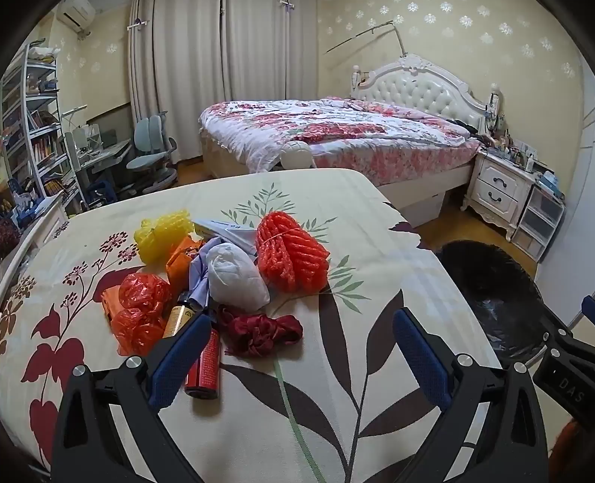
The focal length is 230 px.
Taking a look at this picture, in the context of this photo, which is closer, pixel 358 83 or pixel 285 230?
pixel 285 230

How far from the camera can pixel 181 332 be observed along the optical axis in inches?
3.44

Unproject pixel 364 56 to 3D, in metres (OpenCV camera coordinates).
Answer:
(0.851, -2.381, 2.141)

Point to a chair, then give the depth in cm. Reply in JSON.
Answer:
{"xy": [151, 147], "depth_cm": 190.4}

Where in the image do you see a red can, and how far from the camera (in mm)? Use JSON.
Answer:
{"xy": [205, 366], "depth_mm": 126}

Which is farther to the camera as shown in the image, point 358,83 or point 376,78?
point 358,83

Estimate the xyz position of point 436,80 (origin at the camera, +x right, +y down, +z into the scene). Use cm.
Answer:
(133.7, -157.4, 150.9)

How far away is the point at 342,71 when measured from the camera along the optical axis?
100.09 inches

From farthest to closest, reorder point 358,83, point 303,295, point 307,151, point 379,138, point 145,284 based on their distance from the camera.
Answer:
point 358,83
point 379,138
point 307,151
point 303,295
point 145,284

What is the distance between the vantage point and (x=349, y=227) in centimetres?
28.3

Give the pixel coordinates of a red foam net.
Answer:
(291,251)

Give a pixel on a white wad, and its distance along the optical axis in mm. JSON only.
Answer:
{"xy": [235, 276], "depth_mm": 161}

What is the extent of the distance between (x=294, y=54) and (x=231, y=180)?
3065mm

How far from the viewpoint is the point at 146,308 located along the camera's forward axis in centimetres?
14.8

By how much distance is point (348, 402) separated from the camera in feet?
0.405

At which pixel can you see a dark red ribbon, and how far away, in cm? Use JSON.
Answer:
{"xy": [259, 330], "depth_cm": 15.1}

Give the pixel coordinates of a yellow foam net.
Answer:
(162, 233)

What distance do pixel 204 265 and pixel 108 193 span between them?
1.958 meters

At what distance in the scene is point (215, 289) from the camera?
161mm

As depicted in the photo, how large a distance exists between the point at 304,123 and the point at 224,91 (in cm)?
215.3

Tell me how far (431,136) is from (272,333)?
1.308 m

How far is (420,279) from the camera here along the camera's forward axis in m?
0.214

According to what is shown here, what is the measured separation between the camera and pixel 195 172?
2.286m
